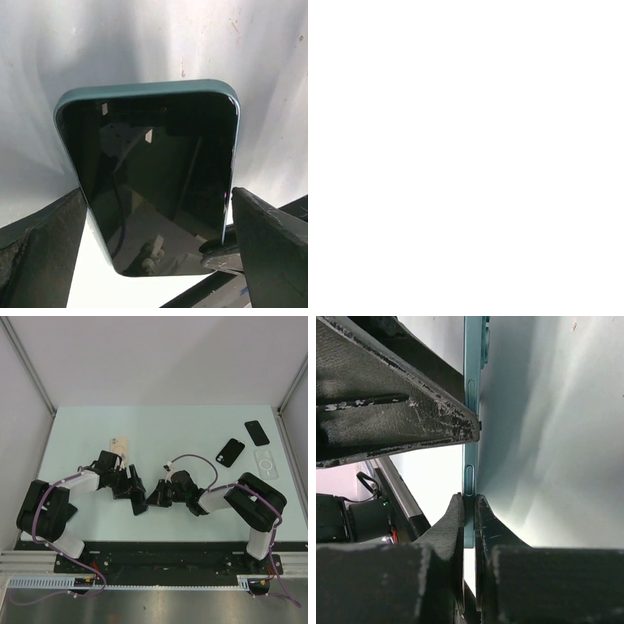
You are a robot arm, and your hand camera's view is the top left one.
| the phone at (150, 172) width, estimated (centimeters) | 7.2 |
| the phone at (150, 172) distance to camera (centimeters) | 13.4 |
